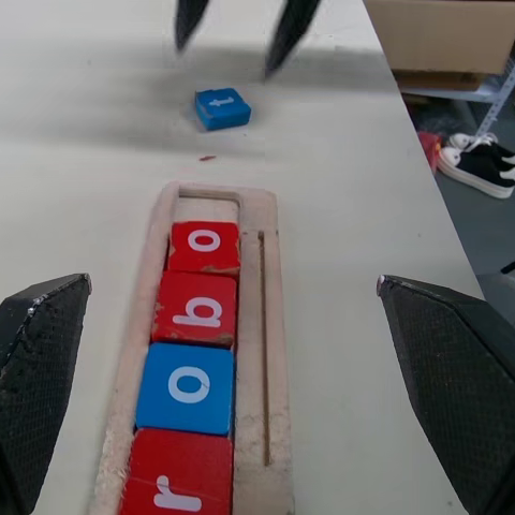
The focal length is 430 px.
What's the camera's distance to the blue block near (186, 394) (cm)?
14.4 cm

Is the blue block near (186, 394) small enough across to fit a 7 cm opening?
Yes

